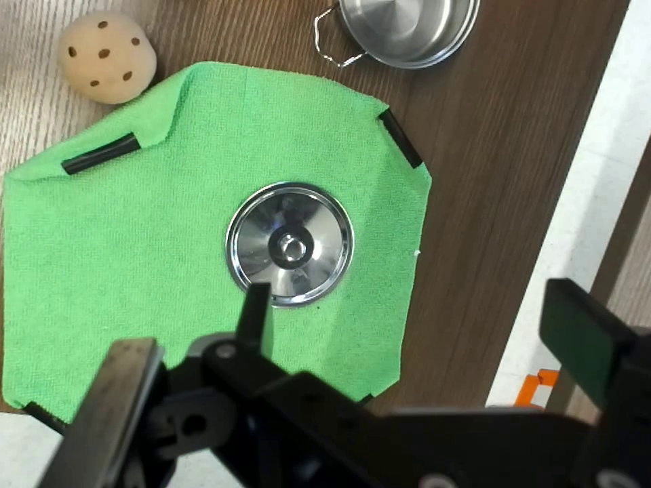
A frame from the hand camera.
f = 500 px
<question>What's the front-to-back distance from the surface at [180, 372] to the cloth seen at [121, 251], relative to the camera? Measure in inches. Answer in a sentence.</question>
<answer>My estimate is 9.2 in.</answer>
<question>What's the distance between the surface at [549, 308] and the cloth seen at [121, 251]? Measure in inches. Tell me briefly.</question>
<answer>roughly 11.3 in</answer>
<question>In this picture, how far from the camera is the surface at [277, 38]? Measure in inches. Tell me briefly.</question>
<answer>Approximately 13.4 in.</answer>
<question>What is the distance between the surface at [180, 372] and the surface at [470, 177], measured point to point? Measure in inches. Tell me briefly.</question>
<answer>Straight line: 12.8 in.</answer>
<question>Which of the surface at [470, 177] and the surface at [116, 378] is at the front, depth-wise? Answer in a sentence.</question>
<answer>The surface at [116, 378] is the nearer one.</answer>
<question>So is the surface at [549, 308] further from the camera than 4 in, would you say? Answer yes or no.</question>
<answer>yes</answer>
